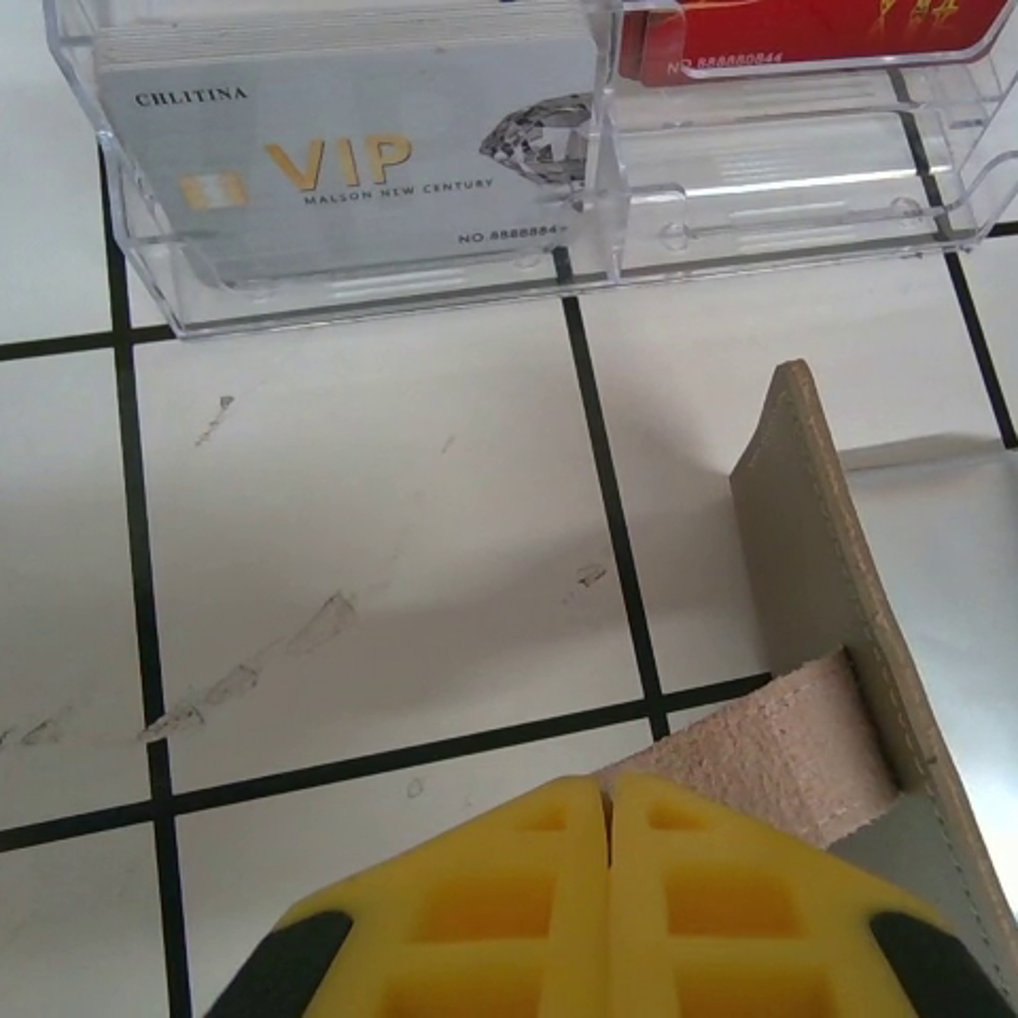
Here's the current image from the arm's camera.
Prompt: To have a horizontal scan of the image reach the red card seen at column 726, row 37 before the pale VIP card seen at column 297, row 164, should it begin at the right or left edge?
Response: Right

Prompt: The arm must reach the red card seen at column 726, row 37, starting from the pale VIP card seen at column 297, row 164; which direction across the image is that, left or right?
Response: Right

